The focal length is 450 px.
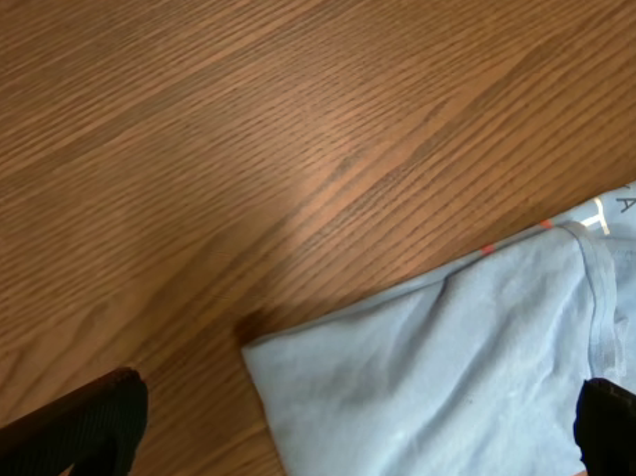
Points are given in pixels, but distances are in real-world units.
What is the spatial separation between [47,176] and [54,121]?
3.3 centimetres

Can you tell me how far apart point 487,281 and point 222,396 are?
0.636 feet

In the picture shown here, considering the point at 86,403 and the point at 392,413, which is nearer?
the point at 86,403

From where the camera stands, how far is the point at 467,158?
1.003ft

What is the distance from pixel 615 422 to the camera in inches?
2.99

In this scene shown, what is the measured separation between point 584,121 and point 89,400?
0.348 metres

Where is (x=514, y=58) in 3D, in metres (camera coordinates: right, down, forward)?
(0.140, -0.128, 0.305)

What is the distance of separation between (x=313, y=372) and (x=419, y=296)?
0.087 metres

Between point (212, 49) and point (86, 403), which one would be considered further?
point (212, 49)

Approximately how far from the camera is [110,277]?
0.953 ft

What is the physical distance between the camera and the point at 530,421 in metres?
0.314

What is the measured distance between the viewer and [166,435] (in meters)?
0.298

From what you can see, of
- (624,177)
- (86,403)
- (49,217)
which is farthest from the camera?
(624,177)

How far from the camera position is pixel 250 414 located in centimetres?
30.2

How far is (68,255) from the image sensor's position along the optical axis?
0.288 m

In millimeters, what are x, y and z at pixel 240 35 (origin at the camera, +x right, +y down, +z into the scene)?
(-49, -129, 290)

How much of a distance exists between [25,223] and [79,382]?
0.102 m

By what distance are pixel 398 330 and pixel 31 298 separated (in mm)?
229

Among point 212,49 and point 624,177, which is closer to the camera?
point 212,49

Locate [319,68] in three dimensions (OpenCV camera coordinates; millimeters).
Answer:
(1, -111, 295)

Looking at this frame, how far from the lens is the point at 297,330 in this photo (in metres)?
0.296

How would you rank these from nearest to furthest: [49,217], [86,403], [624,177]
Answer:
[86,403]
[49,217]
[624,177]

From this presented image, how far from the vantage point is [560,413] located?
1.031 feet
